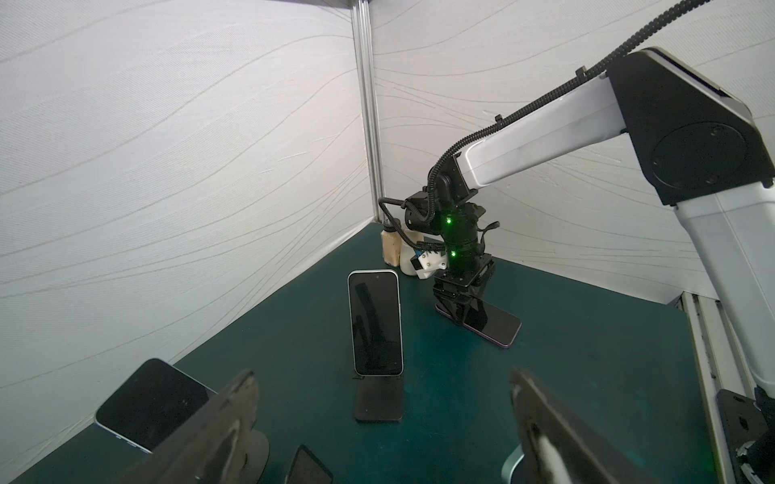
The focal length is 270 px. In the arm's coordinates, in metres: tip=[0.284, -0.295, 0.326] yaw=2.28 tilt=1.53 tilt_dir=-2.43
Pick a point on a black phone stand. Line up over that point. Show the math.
Black phone stand: pixel (378, 402)
Going straight down, the gripper lands: below the picture
Offset right in the picture ≈ -0.035 m
Offset up in the picture ≈ 0.180 m
Picture right, in the arm's axes = (cos(yaw), sin(yaw)) = (cos(2.28), sin(2.28)) = (-0.651, 0.759)
Picture up, in the arm's axes = (-sin(yaw), cos(yaw)) = (-0.759, -0.651)
Move = offset right × picture right + offset up × picture up = -0.035 × (-0.651, 0.759) + 0.180 × (-0.759, -0.651) = (-0.114, -0.144) m
Target = tip + move = (0.284, -0.295) + (-0.114, -0.144) = (0.170, -0.439) m
Length of the move = √((-0.114)² + (-0.144)²) = 0.184 m
Lined up already (within 0.02 m)? 0.184 ≥ 0.02, so no
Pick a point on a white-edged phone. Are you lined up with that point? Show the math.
White-edged phone: pixel (374, 325)
Going straight down, the gripper lands: below the picture
Offset right in the picture ≈ -0.030 m
Offset up in the picture ≈ 0.220 m
Picture right, in the arm's axes = (cos(yaw), sin(yaw)) = (cos(2.28), sin(2.28)) = (-0.651, 0.759)
Picture up, in the arm's axes = (-sin(yaw), cos(yaw)) = (-0.759, -0.651)
Move = offset right × picture right + offset up × picture up = -0.030 × (-0.651, 0.759) + 0.220 × (-0.759, -0.651) = (-0.147, -0.166) m
Target = tip + move = (0.284, -0.295) + (-0.147, -0.166) = (0.137, -0.461) m
Length of the move = √((-0.147)² + (-0.166)²) = 0.222 m
Lined up (within 0.02 m)? 0.222 ≥ 0.02, so no
